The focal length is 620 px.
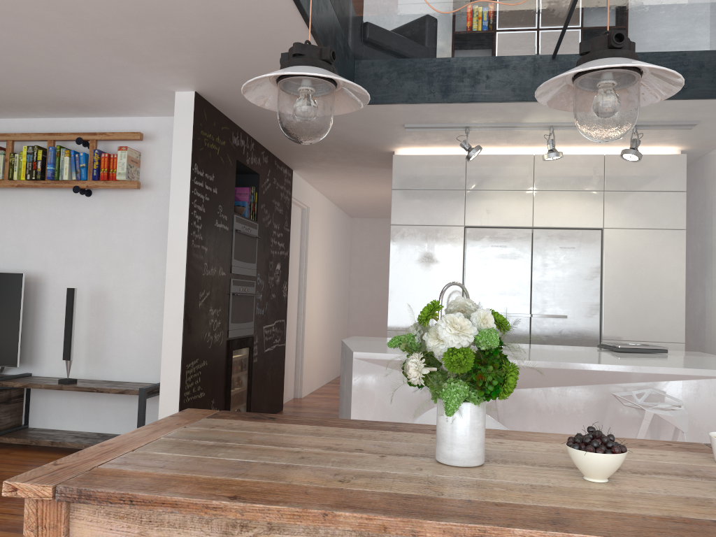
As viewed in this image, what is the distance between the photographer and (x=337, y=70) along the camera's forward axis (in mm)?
3671

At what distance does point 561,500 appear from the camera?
1.36 m

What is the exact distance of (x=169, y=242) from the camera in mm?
4089

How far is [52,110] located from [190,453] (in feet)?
12.9

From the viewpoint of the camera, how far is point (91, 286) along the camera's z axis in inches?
187

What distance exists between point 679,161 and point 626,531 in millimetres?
4603

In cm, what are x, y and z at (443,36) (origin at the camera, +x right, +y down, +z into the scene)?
(53, -144, 383)

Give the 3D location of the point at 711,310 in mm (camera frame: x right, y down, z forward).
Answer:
(2904, 342, 5095)

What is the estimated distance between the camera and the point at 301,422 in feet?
6.94

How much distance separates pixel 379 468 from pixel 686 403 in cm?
230

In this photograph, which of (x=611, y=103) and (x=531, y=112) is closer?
(x=611, y=103)

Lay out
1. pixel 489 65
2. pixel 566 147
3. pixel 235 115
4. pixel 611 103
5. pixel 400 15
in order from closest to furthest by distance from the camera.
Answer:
pixel 611 103 < pixel 400 15 < pixel 489 65 < pixel 235 115 < pixel 566 147

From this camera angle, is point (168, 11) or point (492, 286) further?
point (492, 286)

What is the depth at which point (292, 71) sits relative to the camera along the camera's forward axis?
163cm

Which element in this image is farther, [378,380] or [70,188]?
[70,188]

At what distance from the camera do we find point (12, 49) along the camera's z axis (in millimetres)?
3511

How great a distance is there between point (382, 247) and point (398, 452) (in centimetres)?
835

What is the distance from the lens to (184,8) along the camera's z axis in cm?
294

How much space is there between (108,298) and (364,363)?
7.67ft

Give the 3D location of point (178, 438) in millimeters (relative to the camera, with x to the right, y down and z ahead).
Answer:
(-527, 498, 1822)

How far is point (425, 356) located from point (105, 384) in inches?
138

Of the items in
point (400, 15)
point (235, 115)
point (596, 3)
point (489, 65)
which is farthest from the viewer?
point (235, 115)

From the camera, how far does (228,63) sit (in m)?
3.60
